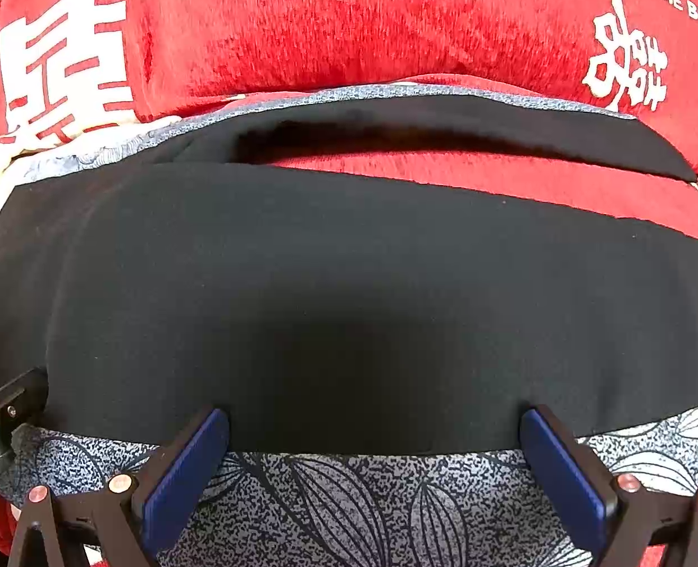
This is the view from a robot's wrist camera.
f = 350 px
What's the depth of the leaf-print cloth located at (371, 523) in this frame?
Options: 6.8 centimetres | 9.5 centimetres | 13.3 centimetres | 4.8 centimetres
9.5 centimetres
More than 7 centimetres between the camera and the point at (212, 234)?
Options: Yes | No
Yes
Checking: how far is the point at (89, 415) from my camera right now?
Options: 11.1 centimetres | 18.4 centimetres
11.1 centimetres
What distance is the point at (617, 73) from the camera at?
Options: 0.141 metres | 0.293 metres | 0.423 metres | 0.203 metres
0.293 metres
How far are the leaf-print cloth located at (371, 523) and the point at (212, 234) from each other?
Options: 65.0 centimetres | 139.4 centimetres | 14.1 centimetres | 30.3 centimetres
14.1 centimetres
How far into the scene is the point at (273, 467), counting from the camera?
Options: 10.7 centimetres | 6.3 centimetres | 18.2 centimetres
10.7 centimetres
